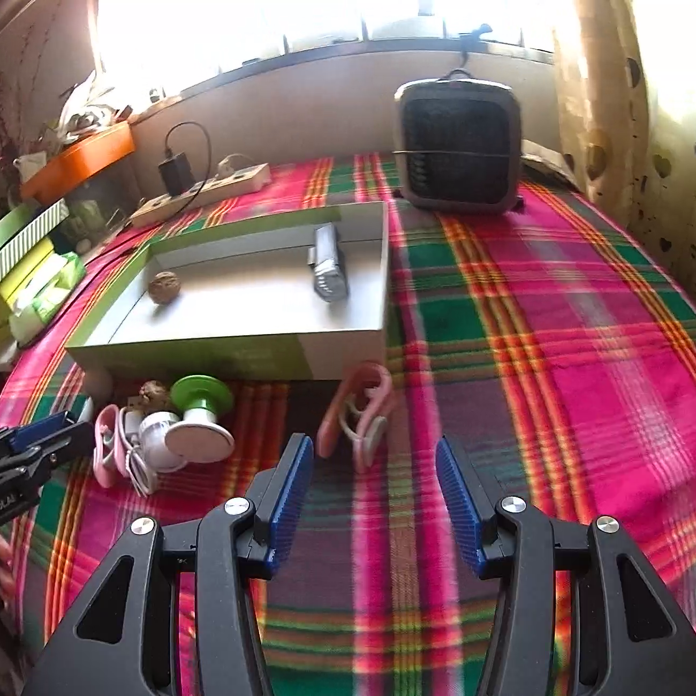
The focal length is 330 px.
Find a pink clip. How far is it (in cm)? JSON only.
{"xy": [366, 385], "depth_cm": 15.6}
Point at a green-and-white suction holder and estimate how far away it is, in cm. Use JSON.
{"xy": [202, 397], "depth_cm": 14.5}
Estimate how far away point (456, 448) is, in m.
0.102
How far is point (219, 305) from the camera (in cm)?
22.8
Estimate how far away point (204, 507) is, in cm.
12.9
